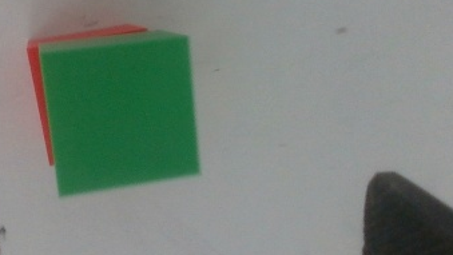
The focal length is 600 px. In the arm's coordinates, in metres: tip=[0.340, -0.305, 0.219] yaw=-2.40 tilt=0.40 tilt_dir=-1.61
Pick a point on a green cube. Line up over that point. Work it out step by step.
Green cube: pixel (122, 111)
Where the gripper would land: (119, 159)
Offset right in the image ~ 0.001 m
Offset up in the image ~ 0.014 m
Image right, in the arm's axes = (cos(yaw), sin(yaw)) = (cos(-2.40), sin(-2.40)) = (-0.737, -0.675)
Image up, in the arm's axes = (-sin(yaw), cos(yaw)) = (0.675, -0.737)
Move = offset right * image right + offset up * image up = 0.001 * (-0.737, -0.675) + 0.014 * (0.675, -0.737) = (0.009, -0.011) m
New position = tip + move = (0.340, -0.305) + (0.009, -0.011) = (0.349, -0.316) m
Length of the move = sqrt(0.009**2 + (-0.011)**2) = 0.014 m
Lined up before moving (within 0.02 m)? 0.014 < 0.02, so yes
